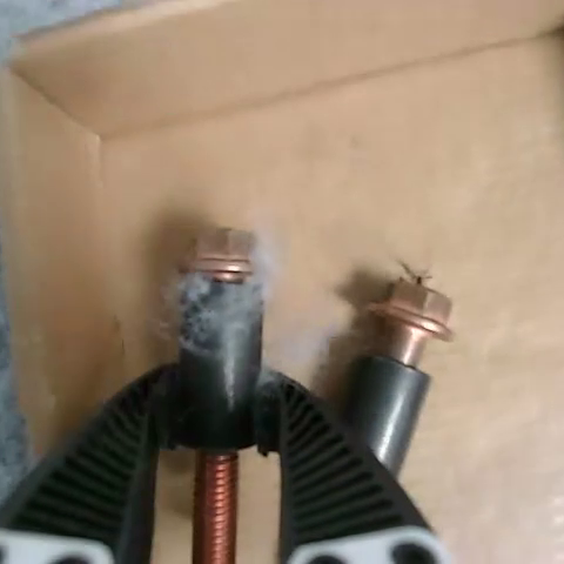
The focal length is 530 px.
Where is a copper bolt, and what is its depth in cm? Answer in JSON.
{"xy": [414, 310], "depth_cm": 12.3}
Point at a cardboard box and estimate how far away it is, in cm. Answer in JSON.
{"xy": [431, 134], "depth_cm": 14.3}
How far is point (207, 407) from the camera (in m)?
0.111
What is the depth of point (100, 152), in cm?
14.9
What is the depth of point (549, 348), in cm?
13.3
